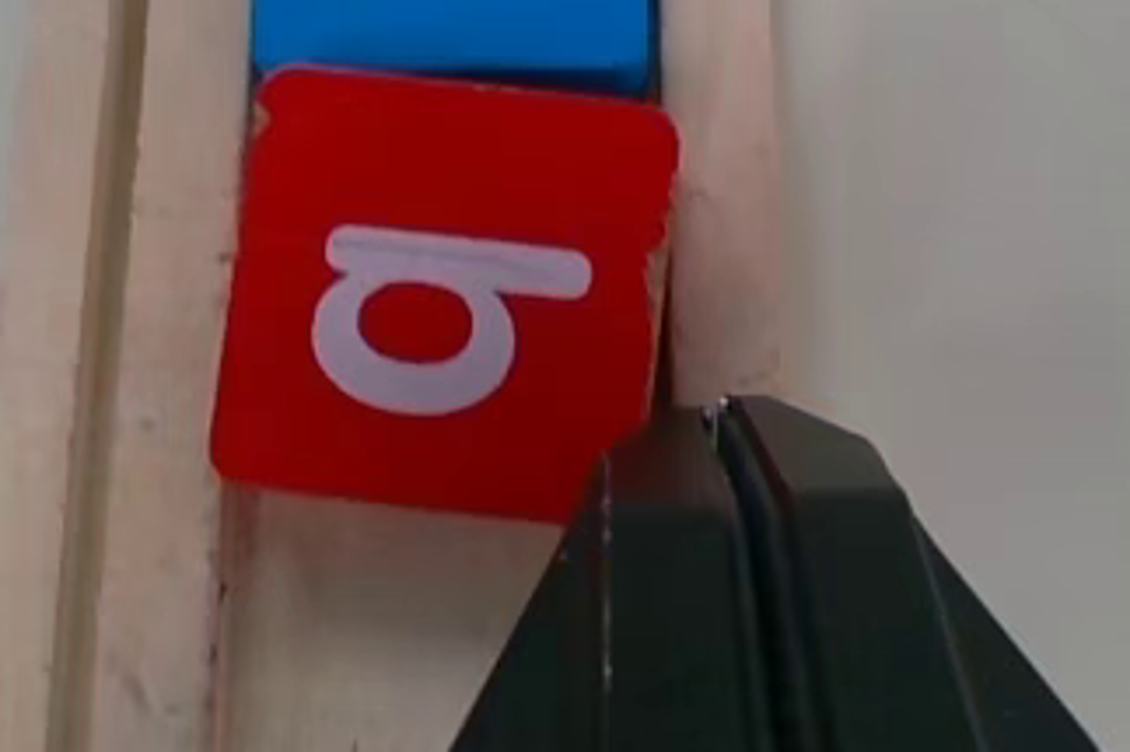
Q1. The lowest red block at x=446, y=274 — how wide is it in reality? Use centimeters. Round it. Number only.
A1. 3

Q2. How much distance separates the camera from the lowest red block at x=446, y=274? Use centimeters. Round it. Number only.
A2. 10

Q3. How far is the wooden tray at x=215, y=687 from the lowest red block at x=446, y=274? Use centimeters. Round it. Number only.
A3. 4

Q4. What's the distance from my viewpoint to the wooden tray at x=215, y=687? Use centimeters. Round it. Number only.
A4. 10

